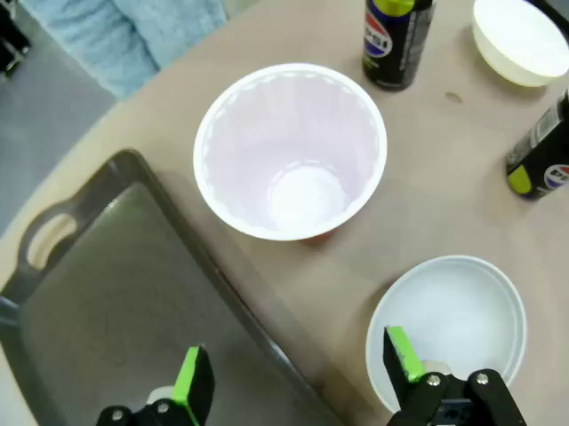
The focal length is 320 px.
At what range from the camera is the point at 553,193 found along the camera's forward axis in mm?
240

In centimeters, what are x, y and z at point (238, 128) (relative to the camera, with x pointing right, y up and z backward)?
(-2.5, 5.9, -20.0)

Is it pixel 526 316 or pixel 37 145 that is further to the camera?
pixel 37 145

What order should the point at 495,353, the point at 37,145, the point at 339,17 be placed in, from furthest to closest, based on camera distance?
the point at 37,145, the point at 339,17, the point at 495,353

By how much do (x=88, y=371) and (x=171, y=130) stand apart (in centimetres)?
23.3

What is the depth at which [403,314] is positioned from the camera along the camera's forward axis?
0.725 feet

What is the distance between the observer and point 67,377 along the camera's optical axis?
23.2 centimetres

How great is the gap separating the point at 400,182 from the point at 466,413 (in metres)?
0.205

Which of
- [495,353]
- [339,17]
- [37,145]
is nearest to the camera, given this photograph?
[495,353]

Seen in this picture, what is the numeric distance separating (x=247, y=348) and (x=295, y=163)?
5.82 inches

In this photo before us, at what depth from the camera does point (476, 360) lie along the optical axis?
0.693 feet

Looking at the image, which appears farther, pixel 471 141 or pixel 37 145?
pixel 37 145

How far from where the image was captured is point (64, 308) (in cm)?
24.2

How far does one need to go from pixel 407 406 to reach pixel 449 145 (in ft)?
0.810

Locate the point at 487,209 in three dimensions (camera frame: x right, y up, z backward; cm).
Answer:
(18.6, 1.0, -24.3)

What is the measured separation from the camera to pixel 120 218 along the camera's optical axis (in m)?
0.258

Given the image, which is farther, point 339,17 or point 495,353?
point 339,17

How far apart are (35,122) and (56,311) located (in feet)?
4.948

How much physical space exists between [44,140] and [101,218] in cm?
135.8

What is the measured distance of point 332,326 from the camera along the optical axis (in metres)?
0.232

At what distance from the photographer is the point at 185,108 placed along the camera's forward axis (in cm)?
28.1

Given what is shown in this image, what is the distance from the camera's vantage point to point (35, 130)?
121.2 centimetres

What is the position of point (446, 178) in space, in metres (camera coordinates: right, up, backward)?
(0.146, 0.036, -0.252)
